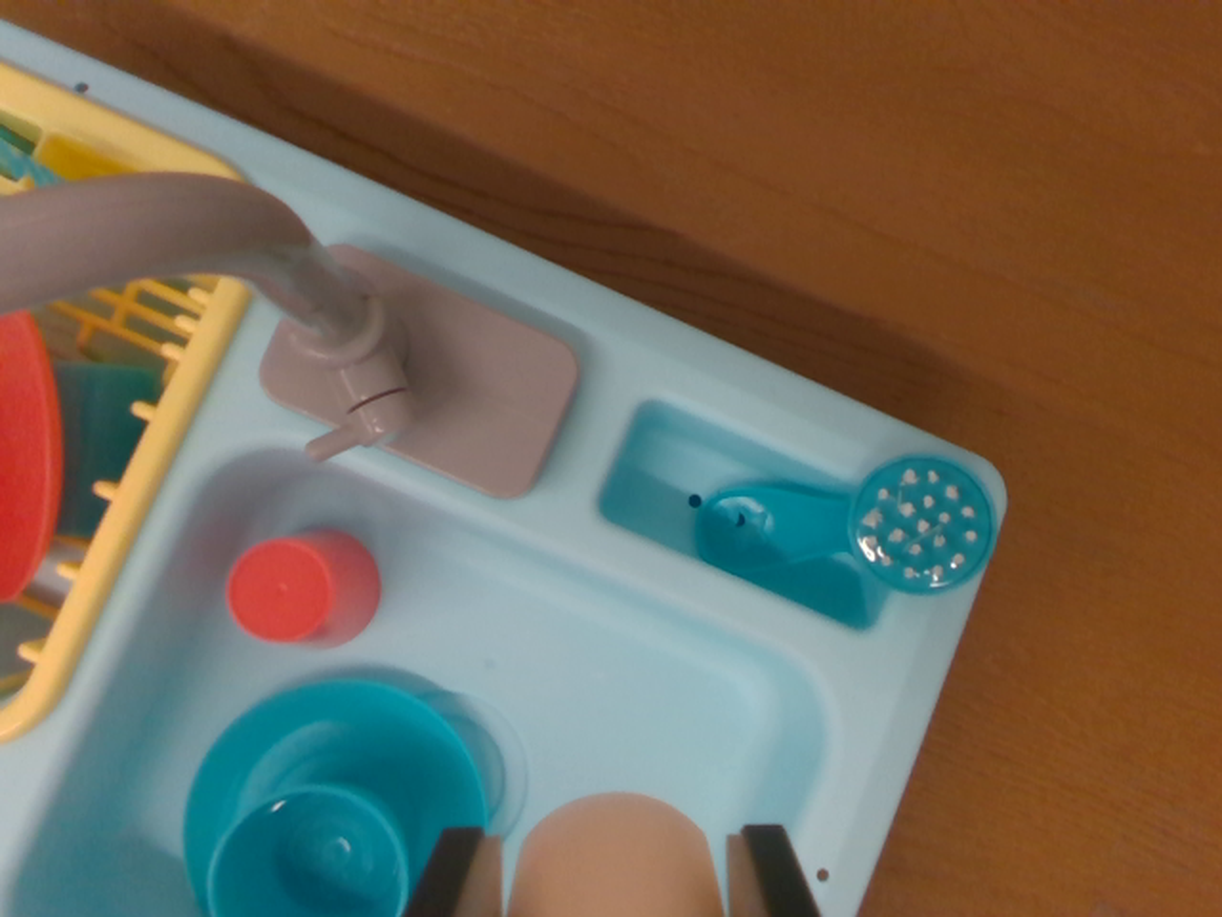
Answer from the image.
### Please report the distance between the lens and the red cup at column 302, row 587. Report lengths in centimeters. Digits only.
34.8

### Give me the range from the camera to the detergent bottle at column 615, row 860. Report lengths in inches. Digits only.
5.9

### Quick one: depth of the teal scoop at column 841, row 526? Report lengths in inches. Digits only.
14.0

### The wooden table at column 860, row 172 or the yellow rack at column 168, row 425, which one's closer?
yellow rack

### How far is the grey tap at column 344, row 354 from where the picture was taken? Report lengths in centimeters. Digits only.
29.0

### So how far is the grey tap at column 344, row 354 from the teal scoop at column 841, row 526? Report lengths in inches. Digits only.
6.2

